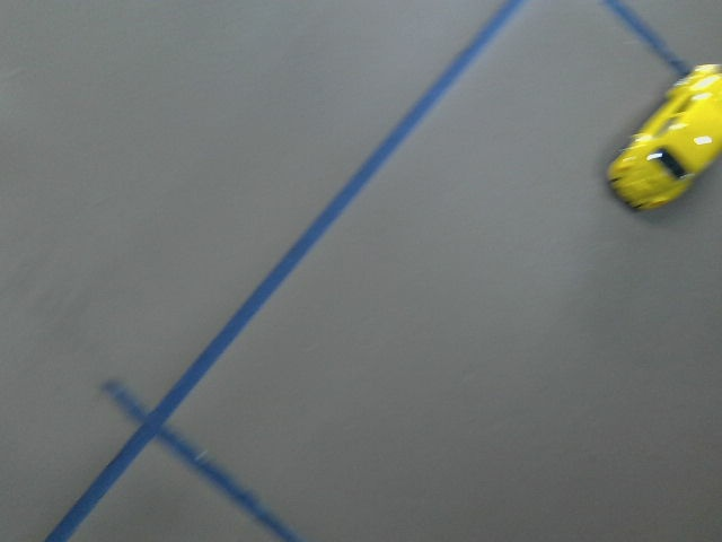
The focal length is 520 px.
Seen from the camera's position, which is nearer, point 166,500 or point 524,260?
point 166,500

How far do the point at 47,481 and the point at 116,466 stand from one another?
0.119 feet

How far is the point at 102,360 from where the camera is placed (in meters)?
0.302

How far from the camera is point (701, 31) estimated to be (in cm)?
39.7

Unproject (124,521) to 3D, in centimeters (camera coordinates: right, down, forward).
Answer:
(-13.4, 13.9, 29.5)

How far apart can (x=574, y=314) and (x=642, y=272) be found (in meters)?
0.061

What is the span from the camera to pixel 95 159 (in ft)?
1.026

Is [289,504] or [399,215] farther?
[399,215]

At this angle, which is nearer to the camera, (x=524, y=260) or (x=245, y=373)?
(x=245, y=373)

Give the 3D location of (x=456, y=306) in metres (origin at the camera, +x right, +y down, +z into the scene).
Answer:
(0.062, 0.021, 0.342)

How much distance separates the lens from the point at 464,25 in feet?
1.194

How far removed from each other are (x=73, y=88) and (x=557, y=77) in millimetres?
319

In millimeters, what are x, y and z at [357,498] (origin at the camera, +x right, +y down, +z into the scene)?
(-3, 136, 319)

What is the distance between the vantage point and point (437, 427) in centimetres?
33.2

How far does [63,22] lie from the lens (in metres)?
0.317

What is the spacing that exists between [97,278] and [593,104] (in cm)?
35.0

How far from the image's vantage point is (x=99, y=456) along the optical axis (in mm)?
296

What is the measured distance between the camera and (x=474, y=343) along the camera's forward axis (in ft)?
1.121

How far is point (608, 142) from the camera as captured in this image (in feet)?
1.226

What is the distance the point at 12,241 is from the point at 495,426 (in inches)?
12.27

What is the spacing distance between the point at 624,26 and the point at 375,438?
345 millimetres
